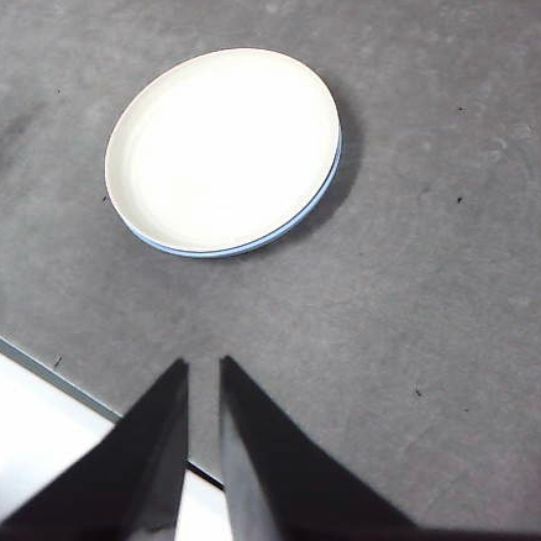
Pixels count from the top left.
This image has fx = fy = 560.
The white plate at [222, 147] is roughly 20.0 cm across.
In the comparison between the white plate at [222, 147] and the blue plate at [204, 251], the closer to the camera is the blue plate.
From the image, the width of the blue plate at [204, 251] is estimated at 20.0 cm.
